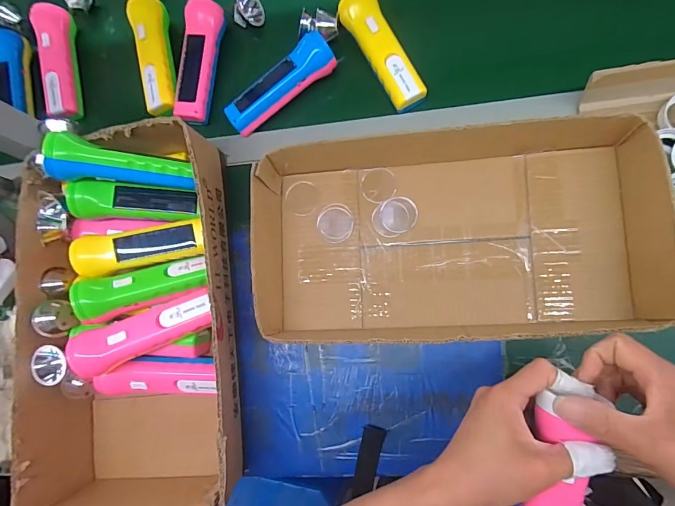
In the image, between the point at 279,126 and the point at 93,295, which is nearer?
the point at 93,295

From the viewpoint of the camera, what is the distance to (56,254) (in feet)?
1.573

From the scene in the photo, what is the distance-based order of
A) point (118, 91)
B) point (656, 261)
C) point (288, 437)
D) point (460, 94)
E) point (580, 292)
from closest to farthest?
point (656, 261)
point (580, 292)
point (288, 437)
point (118, 91)
point (460, 94)

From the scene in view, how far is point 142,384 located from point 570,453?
441mm

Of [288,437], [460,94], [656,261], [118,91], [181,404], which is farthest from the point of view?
[460,94]

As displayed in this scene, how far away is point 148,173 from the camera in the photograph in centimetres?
43.8

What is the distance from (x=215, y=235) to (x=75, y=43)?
42.4 centimetres

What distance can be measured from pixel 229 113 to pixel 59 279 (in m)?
0.299

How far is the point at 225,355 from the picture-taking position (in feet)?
1.341

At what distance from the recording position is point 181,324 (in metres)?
0.421

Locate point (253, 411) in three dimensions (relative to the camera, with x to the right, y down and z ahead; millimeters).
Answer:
(-104, 199, 462)

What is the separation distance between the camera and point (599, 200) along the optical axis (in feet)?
1.330

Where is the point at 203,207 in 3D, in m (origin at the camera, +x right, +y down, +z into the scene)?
(-0.143, -0.048, 0.410)

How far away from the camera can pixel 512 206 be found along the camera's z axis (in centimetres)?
43.1

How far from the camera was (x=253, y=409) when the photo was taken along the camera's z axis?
1.516 ft

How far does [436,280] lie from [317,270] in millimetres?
144

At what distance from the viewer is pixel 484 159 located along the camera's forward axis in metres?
0.447

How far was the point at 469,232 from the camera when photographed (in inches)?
17.20

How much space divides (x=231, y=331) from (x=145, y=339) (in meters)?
0.089

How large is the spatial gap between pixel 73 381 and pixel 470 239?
49.2 centimetres

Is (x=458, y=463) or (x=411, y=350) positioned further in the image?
(x=411, y=350)

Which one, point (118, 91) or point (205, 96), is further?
point (118, 91)

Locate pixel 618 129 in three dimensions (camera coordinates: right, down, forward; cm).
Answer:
(29.5, -13.0, 38.2)
